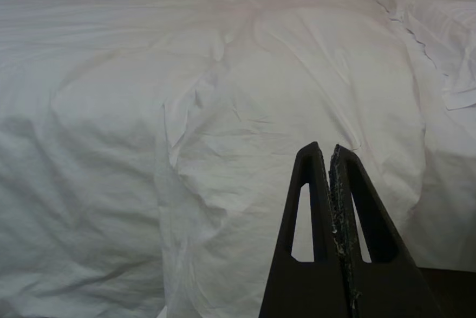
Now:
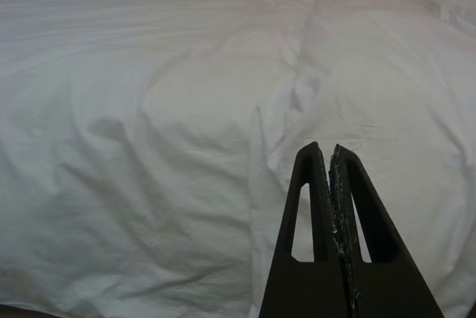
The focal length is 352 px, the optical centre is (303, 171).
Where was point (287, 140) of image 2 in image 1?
[186, 136]
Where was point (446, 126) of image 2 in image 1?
[339, 121]
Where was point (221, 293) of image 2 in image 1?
[139, 289]
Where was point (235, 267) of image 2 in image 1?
[150, 263]
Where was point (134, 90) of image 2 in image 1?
[47, 89]
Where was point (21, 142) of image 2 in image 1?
out of view
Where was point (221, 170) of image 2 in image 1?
[129, 167]
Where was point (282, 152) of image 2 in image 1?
[181, 149]
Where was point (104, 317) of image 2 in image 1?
[21, 316]
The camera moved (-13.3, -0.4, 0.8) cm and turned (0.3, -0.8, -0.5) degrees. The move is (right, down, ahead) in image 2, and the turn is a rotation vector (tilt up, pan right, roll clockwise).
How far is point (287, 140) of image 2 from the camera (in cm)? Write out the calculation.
Match in image 1: (186, 136)
Lens distortion: small
Without the rotation = (186, 136) rotated by (-0.3, 0.8, 0.5) degrees = (192, 137)
Parallax in x = 192 − 287 = -95 px
Pixels from centre = 192 − 303 = -111 px
Depth = (focal length × move right − pixels from centre × move ahead) / parallax = (352 × (-13.3) − (-111) × 0.8) / (-95) = (-4681.6 − (-88.8)) / (-95) = -4592.8 / (-95) = 48.3 cm
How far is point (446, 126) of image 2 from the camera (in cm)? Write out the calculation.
Match in image 1: (339, 121)
Lens distortion: small
Without the rotation = (339, 121) rotated by (-0.3, 0.8, 0.5) degrees = (344, 123)
Parallax in x = 344 − 446 = -102 px
Pixels from centre = 344 − 303 = 41 px
Depth = (focal length × move right − pixels from centre × move ahead) / parallax = (352 × (-13.3) − 41 × 0.8) / (-102) = (-4681.6 − 32.8) / (-102) = -4714.4 / (-102) = 46.2 cm
